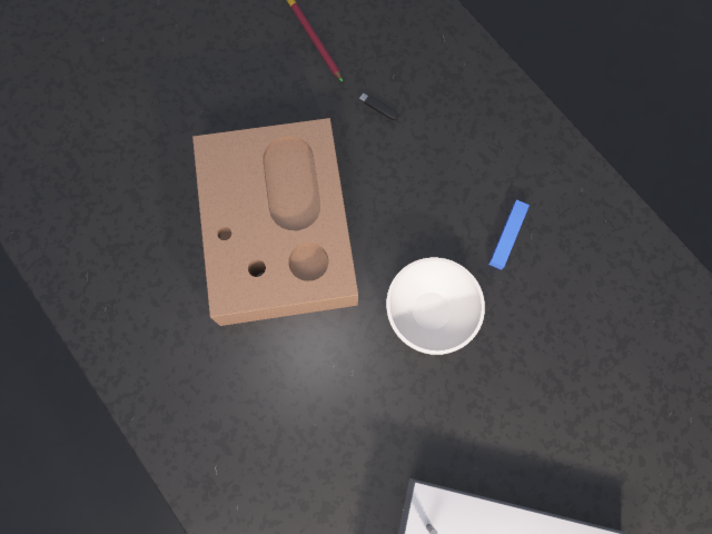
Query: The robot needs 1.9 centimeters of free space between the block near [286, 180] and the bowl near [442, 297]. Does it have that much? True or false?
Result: true
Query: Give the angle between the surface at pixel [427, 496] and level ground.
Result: 0°
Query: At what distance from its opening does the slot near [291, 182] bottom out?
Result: 0.8 centimeters
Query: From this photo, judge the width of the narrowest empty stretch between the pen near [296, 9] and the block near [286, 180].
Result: 7.0 centimeters
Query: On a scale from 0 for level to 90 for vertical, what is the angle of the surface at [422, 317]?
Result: 1°
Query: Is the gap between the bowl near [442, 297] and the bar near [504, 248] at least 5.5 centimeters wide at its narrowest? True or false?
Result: false
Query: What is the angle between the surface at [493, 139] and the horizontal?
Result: 0°
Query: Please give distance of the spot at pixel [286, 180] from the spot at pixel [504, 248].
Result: 23.2 centimeters
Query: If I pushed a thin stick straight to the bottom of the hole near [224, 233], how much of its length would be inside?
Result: 1.4 centimeters
